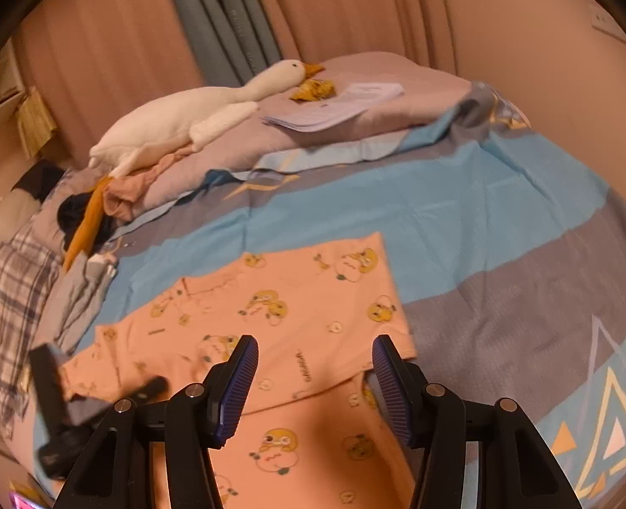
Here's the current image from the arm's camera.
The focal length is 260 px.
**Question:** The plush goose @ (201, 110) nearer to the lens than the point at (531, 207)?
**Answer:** No.

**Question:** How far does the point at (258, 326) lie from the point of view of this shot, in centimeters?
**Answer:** 27.0 cm from the camera.

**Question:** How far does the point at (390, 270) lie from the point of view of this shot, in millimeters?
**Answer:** I'd say 275 mm.

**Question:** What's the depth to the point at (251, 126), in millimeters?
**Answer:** Its depth is about 588 mm.

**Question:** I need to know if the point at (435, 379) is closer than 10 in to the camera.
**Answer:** Yes.

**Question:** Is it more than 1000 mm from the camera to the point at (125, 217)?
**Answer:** No.

